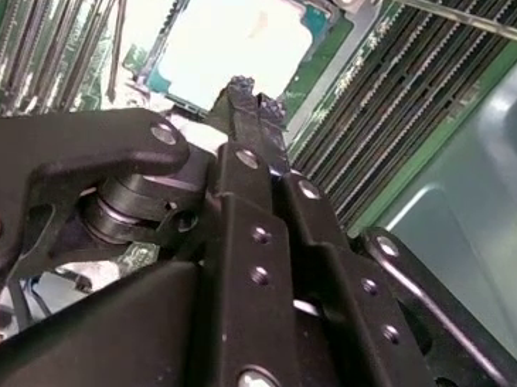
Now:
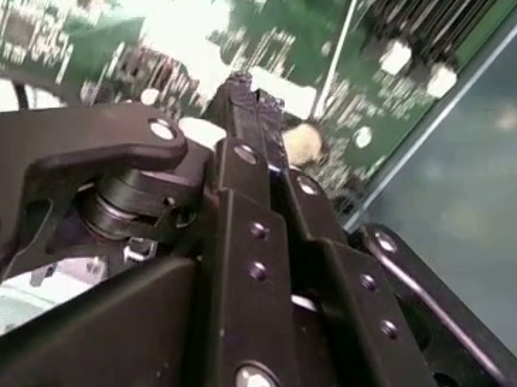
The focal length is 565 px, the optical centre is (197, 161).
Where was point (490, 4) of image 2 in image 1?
[375, 195]
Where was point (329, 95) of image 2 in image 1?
hidden
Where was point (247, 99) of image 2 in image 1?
on the gripper
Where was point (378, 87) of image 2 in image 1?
hidden
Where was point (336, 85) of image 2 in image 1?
hidden
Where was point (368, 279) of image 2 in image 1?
on the gripper
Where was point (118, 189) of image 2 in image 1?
moved
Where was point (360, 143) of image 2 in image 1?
hidden
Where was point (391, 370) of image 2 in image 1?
on the gripper
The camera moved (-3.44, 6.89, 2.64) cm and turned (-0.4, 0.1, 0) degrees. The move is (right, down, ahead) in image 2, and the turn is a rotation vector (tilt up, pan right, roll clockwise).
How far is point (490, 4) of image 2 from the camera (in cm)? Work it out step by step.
Match in image 1: (375, 195)
Lens distortion: small
Corrected for the turn = (375, 195) rotated by (0.4, -0.1, 0) degrees = (374, 191)
Disparity in y = 191 - 4 = 187 px
Pixels from centre = 191 - 161 = 30 px
Depth = (focal length * move down - pixels from centre * move ahead) / disparity = (565 * 6.89 - 30 * 2.64) / 187 = (3892.85 - 79.2) / 187 = 3813.65 / 187 = 20.4 cm
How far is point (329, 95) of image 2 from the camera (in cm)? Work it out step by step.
Match in image 1: hidden, so can't triangulate
Depth by eye ≈ 23.0 cm
